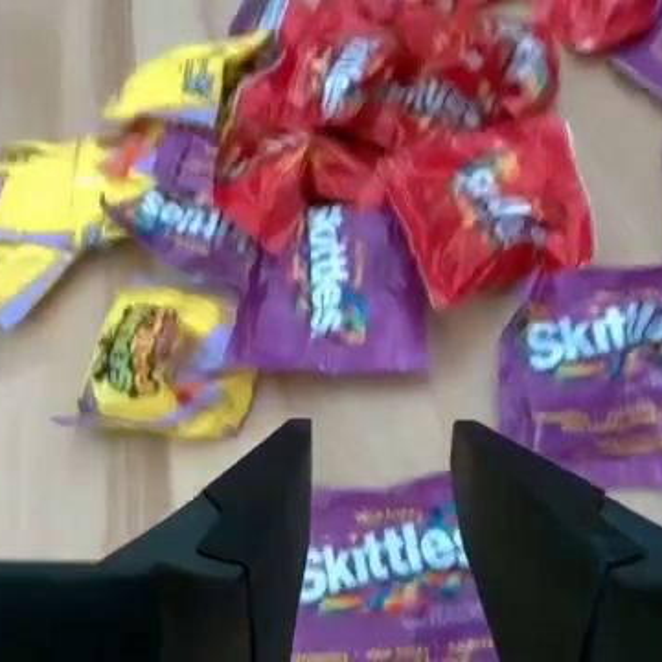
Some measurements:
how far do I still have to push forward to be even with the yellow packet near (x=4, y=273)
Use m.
approximately 0.152 m
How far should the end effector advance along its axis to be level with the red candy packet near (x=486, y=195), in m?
approximately 0.120 m
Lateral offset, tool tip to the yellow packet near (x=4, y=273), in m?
0.150 m left
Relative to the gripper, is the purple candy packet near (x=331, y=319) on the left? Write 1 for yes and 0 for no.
1
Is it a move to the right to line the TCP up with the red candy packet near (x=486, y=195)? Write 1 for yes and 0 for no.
1
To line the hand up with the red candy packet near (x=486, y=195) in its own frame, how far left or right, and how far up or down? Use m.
0.045 m right, 0.027 m up
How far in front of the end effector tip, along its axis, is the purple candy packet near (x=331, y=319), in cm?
approximately 10.1 cm
